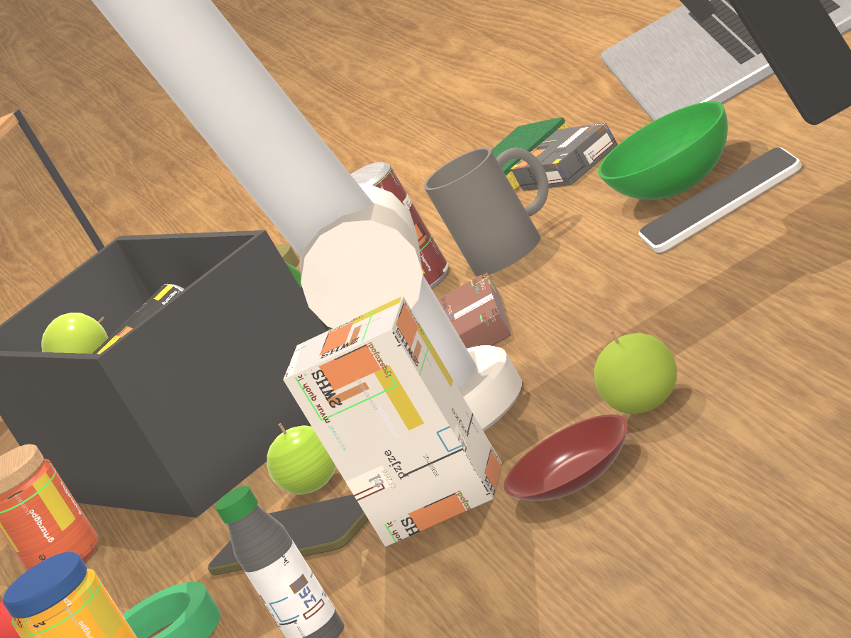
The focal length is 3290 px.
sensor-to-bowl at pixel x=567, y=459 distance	254 centimetres
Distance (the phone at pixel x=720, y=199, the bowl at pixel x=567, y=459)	43 centimetres
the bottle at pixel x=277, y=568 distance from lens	246 centimetres
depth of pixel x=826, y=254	265 centimetres
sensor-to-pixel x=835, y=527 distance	220 centimetres
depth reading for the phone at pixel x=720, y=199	288 centimetres
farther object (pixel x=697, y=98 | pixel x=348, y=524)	pixel x=697, y=98
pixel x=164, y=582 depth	278 centimetres
